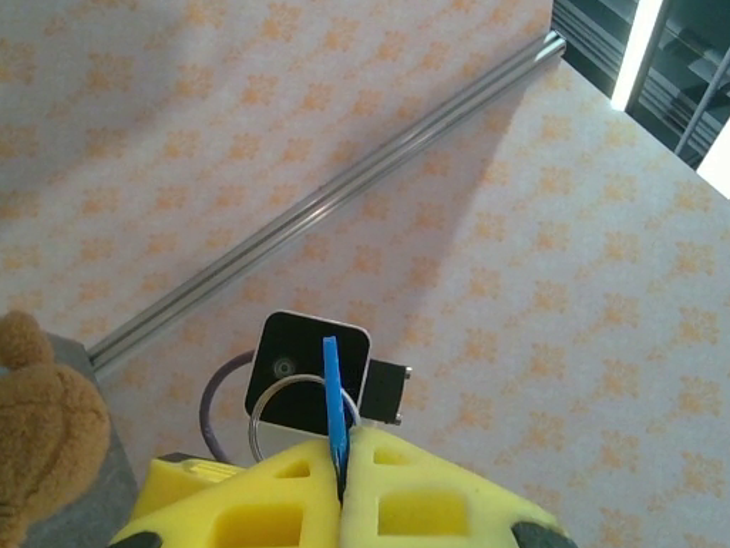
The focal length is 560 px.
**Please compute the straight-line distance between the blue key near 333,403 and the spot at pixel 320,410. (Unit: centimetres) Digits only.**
11.8

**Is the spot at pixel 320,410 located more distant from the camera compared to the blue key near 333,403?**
Yep

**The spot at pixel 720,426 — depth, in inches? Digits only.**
28.7

